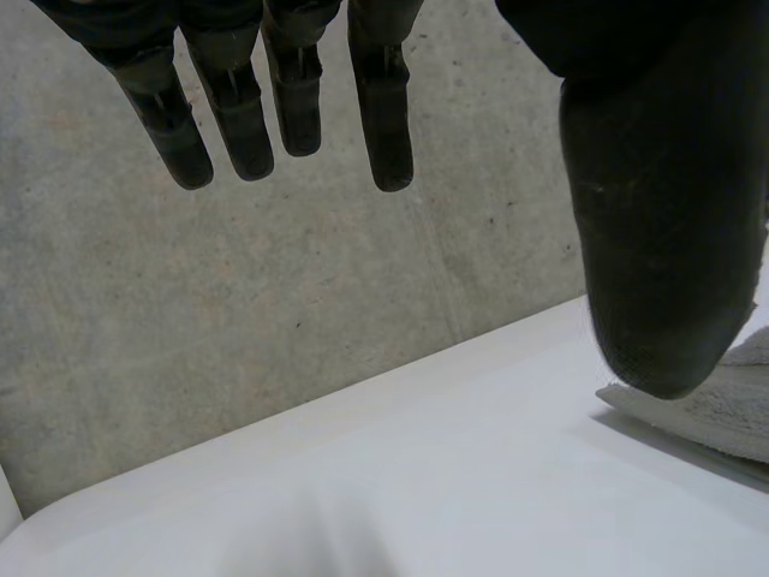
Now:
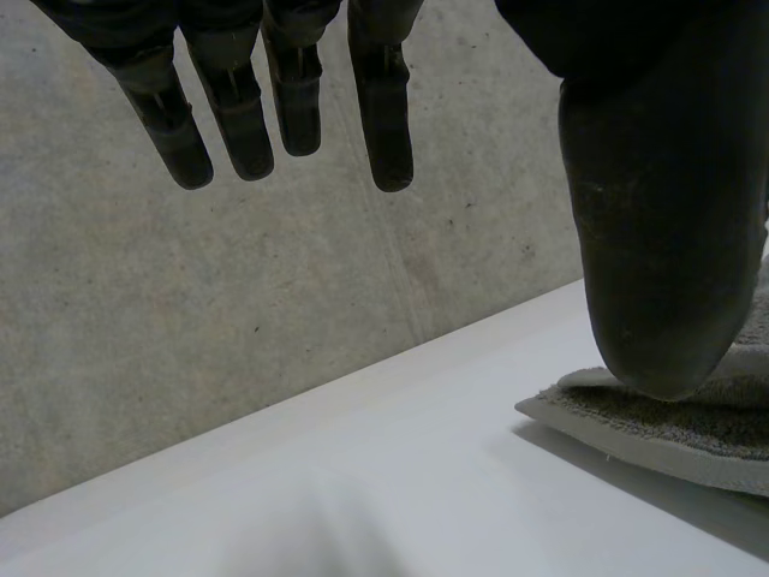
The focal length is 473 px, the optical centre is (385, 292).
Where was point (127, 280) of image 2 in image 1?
[175, 274]
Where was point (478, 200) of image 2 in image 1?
[520, 198]
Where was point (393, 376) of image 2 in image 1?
[435, 375]
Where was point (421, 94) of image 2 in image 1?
[463, 91]
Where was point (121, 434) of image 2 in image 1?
[167, 425]
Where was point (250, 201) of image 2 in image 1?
[294, 197]
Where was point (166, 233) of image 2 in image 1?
[212, 229]
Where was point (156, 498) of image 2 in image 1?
[207, 488]
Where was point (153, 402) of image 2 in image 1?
[197, 394]
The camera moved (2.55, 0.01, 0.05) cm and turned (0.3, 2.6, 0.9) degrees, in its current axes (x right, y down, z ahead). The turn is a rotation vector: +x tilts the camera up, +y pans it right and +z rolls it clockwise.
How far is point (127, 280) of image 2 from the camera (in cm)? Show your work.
In image 1: (175, 274)
Lens distortion: small
Without the rotation = (175, 274) rotated by (-0.3, -2.6, -0.9) degrees = (149, 280)
Shift in x = 149 - 127 = 22 px
Pixels from centre = 149 - 385 = -236 px
Depth = (focal length × move right - pixels from centre × move ahead) / shift = (473 × 2.55 - (-236) × 0.05) / 22 = (1206.15 - (-11.8)) / 22 = 1217.95 / 22 = 55.4 cm
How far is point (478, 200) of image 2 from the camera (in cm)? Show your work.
In image 1: (520, 198)
Lens distortion: small
Without the rotation = (520, 198) rotated by (-0.3, -2.6, -0.9) degrees = (495, 200)
Shift in x = 495 - 478 = 17 px
Pixels from centre = 495 - 385 = 110 px
Depth = (focal length × move right - pixels from centre × move ahead) / shift = (473 × 2.55 - 110 × 0.05) / 17 = (1206.15 - 5.5) / 17 = 1200.65 / 17 = 70.6 cm
